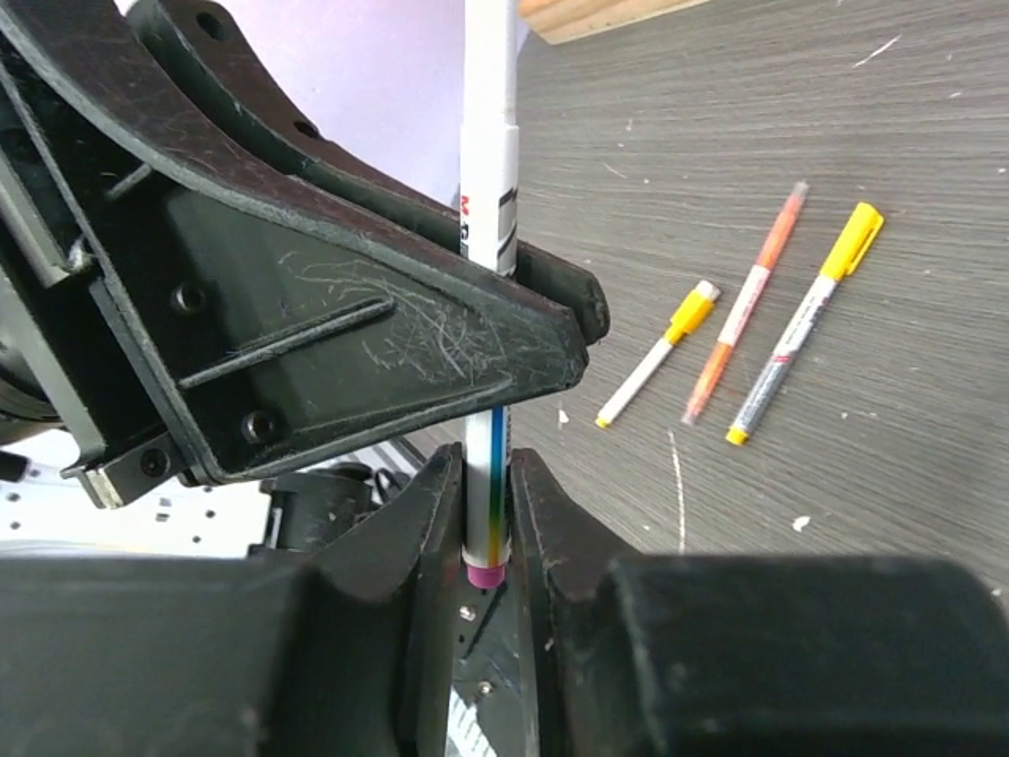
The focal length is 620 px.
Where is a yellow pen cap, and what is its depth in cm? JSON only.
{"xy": [863, 224], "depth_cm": 31.5}
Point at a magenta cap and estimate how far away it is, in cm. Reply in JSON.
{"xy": [481, 576], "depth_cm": 13.8}
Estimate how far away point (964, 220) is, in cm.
28.8
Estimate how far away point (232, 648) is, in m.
0.03
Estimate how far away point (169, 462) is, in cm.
12.9
